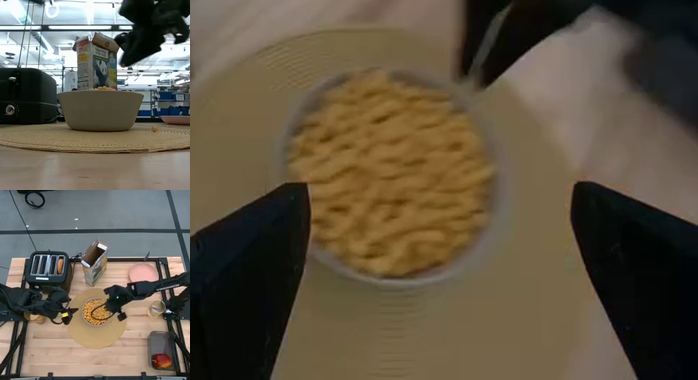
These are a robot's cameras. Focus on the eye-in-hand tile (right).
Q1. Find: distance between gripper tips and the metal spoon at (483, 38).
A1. 7.4 in

